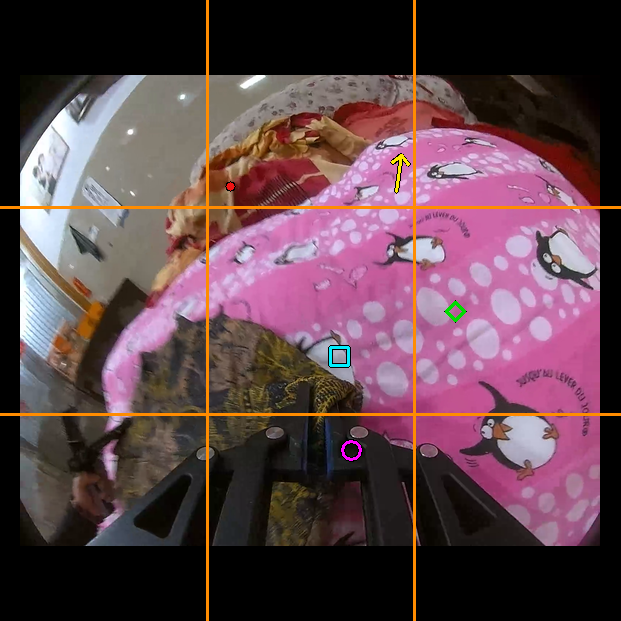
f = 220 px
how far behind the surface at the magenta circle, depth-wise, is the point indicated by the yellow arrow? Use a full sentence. How much farther the point indicated by the yellow arrow is than the surface at the magenta circle from the camera: 5.1 in.
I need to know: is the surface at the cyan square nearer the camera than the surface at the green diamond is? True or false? false
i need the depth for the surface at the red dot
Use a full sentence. The distance from the camera to the surface at the red dot is 20.7 in.
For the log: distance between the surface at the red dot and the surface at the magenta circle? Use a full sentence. The surface at the magenta circle lies at a distance from the surface at the red dot of about 27.6 in.
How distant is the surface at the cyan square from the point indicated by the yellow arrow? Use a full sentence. In the real scene, the point indicated by the yellow arrow and the surface at the cyan square are separated by 10.3 in, point to point.
